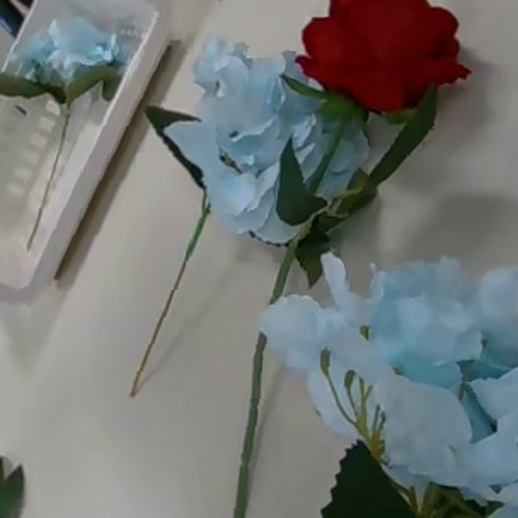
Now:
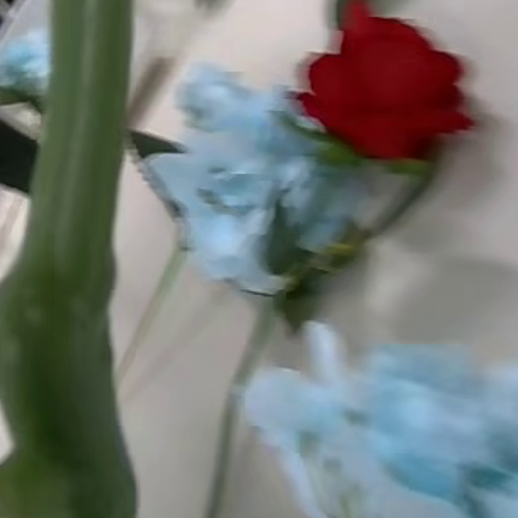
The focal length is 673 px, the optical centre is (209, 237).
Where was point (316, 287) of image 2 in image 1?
[329, 234]
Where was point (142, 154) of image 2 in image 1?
[160, 126]
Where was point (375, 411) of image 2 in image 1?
[380, 320]
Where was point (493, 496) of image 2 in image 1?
[486, 385]
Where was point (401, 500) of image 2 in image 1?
[403, 387]
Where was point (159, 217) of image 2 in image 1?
[184, 188]
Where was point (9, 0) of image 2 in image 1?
out of view
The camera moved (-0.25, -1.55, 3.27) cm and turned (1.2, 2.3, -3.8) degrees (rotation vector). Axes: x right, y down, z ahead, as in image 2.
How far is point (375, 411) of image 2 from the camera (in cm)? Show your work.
Match in image 1: (380, 320)
Lens distortion: small
With the camera's turn undone = (380, 320) rotated by (-1.2, -2.3, 3.8) degrees = (346, 344)
Shift in y = 344 - 411 = -67 px
Pixels from centre = 344 - 237 = 107 px
Depth = (focal length * move down - pixels from centre * move ahead) / shift = (673 * (-1.55) - 107 * 3.27) / (-67) = (-1043.15 - 349.89) / (-67) = -1393.04 / (-67) = 20.8 cm
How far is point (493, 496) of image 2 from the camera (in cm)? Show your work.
Match in image 1: (486, 385)
Lens distortion: small
With the camera's turn undone = (486, 385) rotated by (-1.2, -2.3, 3.8) degrees = (446, 414)
Shift in y = 414 - 496 = -82 px
Pixels from centre = 414 - 237 = 177 px
Depth = (focal length * move down - pixels from centre * move ahead) / shift = (673 * (-1.55) - 177 * 3.27) / (-82) = (-1043.15 - 578.79) / (-82) = -1621.94 / (-82) = 19.8 cm
